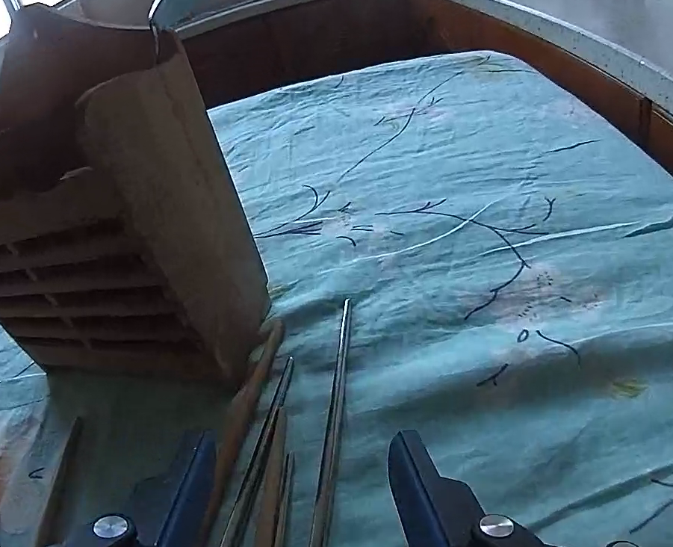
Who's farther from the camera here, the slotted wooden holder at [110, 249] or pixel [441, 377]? Pixel [441, 377].
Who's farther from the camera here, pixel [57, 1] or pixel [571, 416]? Pixel [57, 1].
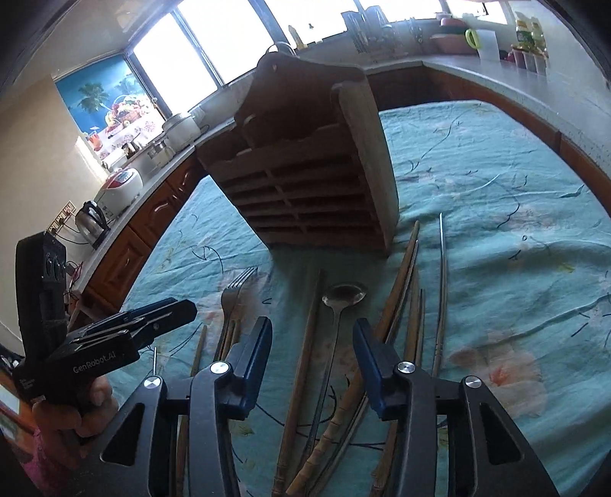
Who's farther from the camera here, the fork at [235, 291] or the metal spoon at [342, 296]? The fork.
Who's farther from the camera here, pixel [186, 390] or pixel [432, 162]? Pixel [432, 162].
